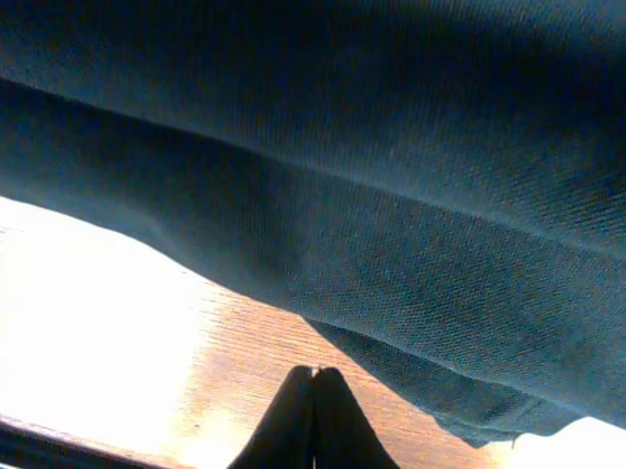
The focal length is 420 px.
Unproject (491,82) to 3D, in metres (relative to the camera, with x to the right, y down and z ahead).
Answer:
(0.031, -0.026, 0.072)

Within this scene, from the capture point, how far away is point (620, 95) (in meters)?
0.069

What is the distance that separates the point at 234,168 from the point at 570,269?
0.082m

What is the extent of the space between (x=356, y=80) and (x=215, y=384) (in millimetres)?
158

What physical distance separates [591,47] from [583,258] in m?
0.047

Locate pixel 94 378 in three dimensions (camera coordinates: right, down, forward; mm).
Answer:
(-112, 74, 215)

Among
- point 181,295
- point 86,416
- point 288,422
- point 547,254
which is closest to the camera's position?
point 288,422

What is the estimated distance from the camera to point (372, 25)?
7.5cm

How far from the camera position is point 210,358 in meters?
0.179

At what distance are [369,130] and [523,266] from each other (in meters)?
0.052

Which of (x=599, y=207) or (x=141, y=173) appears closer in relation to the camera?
(x=599, y=207)

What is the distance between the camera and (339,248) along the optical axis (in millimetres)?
107

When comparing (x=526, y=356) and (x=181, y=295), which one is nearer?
(x=526, y=356)

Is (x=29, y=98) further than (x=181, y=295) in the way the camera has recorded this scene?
No

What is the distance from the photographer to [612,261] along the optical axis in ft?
0.306

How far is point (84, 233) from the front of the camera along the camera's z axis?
0.492 ft

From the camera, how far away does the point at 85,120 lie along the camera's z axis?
105 millimetres

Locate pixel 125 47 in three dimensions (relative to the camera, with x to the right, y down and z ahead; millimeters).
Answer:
(-38, -38, 84)

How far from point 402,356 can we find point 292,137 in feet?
0.258

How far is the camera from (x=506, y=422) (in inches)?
5.42

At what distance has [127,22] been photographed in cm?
8.3

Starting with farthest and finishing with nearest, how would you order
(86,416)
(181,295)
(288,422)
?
(86,416), (181,295), (288,422)

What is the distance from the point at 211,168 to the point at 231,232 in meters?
0.017
